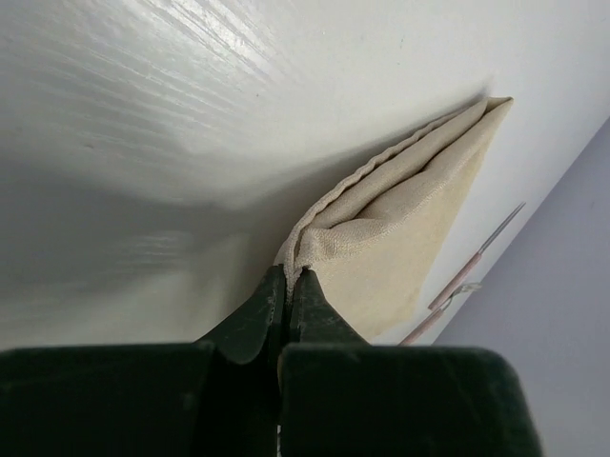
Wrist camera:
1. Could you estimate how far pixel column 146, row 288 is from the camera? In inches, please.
Approximately 5.6 inches.
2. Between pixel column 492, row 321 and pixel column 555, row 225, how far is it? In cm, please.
approx 23.8 centimeters
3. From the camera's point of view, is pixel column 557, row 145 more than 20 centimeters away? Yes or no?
Yes.
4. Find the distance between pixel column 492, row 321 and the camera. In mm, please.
803 millimeters or so.
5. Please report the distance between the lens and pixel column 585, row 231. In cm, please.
The camera is 72.9 centimeters from pixel column 585, row 231.
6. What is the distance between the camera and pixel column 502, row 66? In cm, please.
It's about 24.3 centimeters away.
